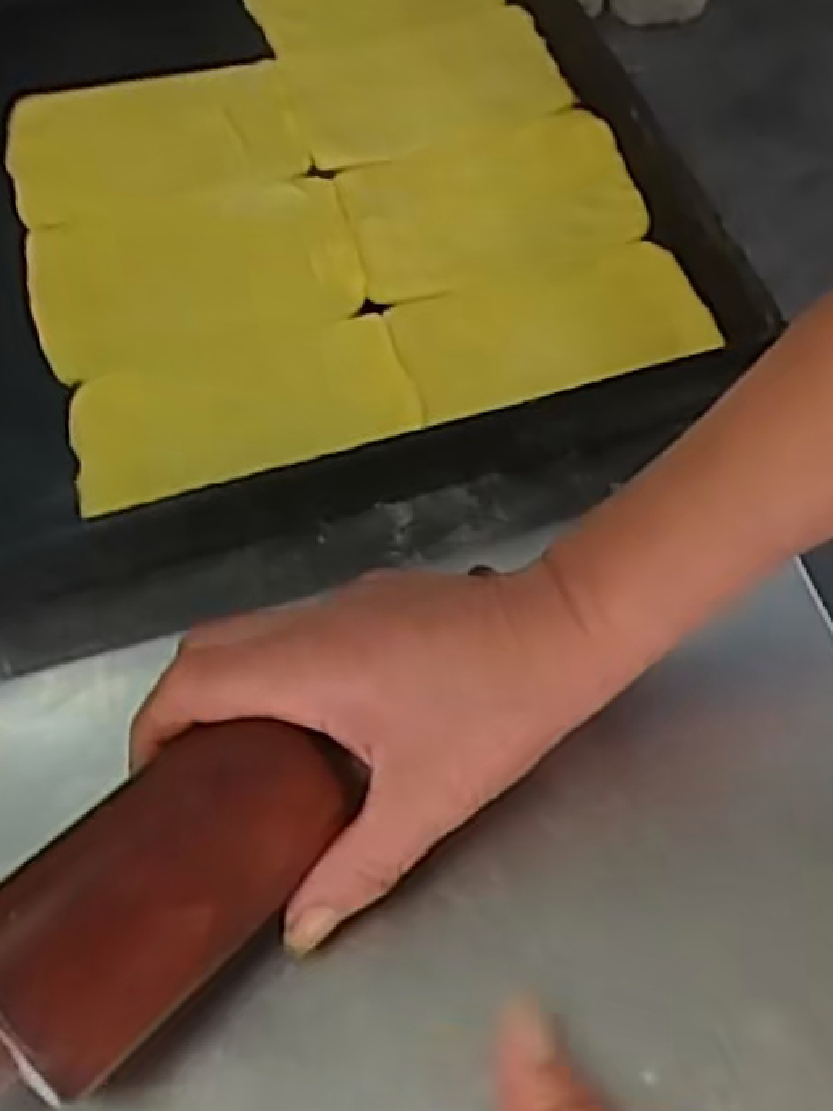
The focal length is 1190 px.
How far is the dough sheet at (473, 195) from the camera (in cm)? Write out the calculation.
Opposite edges: (357, 246), (628, 171)
True size ≈ 13.6 cm
Size in the image = sqrt((628 - 357)^2 + (246 - 171)^2) = 281 px
Distance from the camera = focal length * true size / size in the image = 1190 * 13.6 / 281 = 57.6 cm
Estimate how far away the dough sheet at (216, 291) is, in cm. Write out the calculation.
Opposite edges: (30, 313), (351, 233)
True size ≈ 15.3 cm
Size in the image = sqrt((351 - 30)^2 + (313 - 233)^2) = 331 px
Distance from the camera = focal length * true size / size in the image = 1190 * 15.3 / 331 = 55.0 cm
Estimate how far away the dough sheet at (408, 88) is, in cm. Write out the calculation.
Opposite edges: (294, 116), (552, 56)
True size ≈ 13.7 cm
Size in the image = sqrt((552 - 294)^2 + (116 - 56)^2) = 265 px
Distance from the camera = focal length * true size / size in the image = 1190 * 13.7 / 265 = 61.5 cm
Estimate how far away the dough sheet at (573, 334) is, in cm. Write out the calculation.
Opposite edges: (403, 368), (696, 293)
True size ≈ 13.7 cm
Size in the image = sqrt((696 - 403)^2 + (368 - 293)^2) = 302 px
Distance from the camera = focal length * true size / size in the image = 1190 * 13.7 / 302 = 54.0 cm
